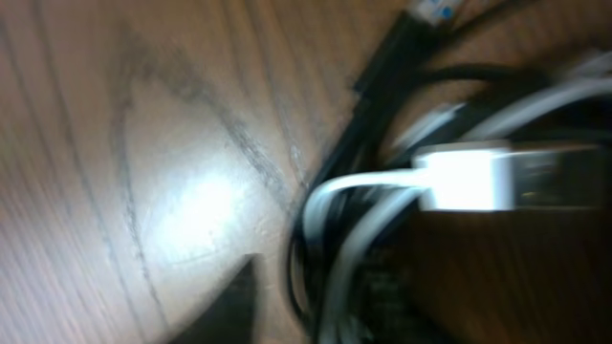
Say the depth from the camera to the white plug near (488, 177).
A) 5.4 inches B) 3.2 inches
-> B
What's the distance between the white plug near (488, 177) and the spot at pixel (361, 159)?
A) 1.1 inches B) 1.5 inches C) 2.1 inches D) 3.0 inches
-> B
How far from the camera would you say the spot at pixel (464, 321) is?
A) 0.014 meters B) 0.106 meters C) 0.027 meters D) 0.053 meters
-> B
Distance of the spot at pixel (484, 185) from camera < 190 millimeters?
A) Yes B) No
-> A
